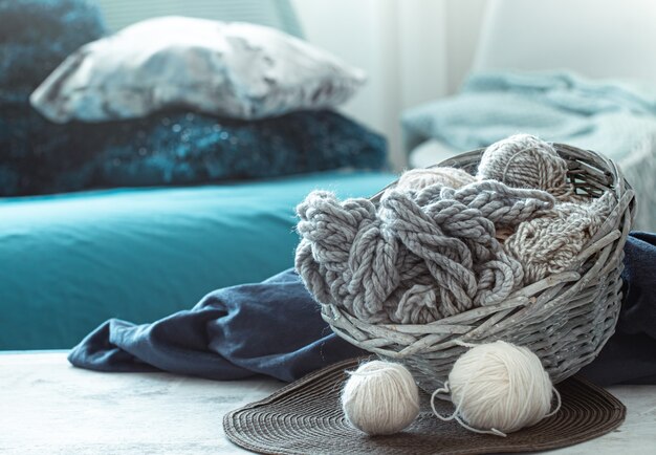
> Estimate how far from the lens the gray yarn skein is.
Estimated at 1.19 m.
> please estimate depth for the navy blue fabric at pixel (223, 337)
Roughly 1.49 m from the viewpoint.
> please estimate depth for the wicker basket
1.20 m or so.
